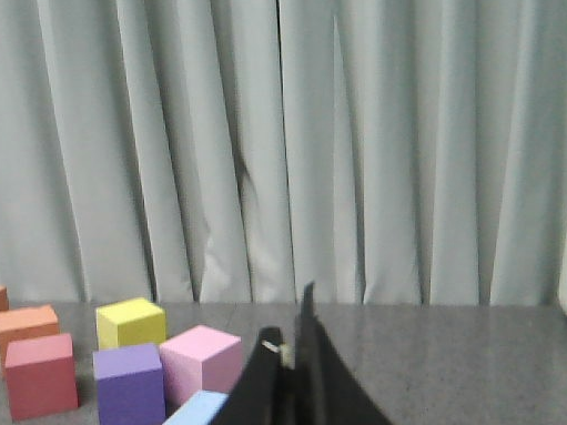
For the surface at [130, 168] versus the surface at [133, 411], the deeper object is the surface at [130, 168].
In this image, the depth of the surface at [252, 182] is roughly 81.6 cm.
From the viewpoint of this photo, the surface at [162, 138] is 79.8 cm away.
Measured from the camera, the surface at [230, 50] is 79.0 cm away.
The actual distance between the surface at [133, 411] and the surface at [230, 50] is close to 50.6 cm.
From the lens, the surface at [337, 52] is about 76.1 cm away.
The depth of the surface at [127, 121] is 81.5 cm.
